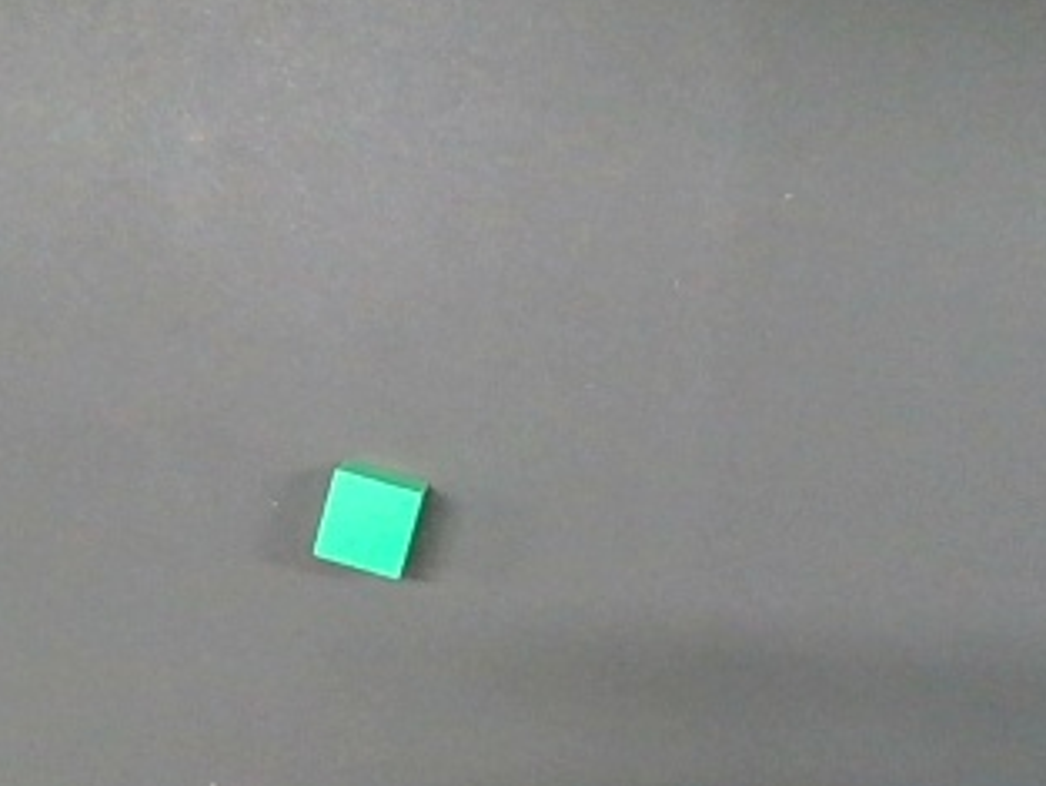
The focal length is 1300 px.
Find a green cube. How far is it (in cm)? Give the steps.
Location: (369, 516)
Opposite edges: (357, 567), (383, 470)
Size in the image = √((383 - 357)² + (567 - 470)²) = 100 px
True size ≈ 4.0 cm
Distance from the camera = focal length × true size / size in the image = 1300 × 4.0 / 100 = 52.0 cm
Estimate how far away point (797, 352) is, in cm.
51.9
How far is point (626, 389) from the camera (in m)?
0.523
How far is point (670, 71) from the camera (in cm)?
50.0
